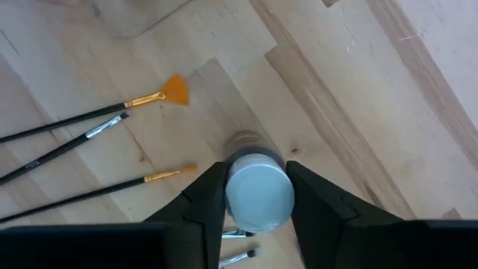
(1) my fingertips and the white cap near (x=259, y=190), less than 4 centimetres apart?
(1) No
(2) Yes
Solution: (2) Yes
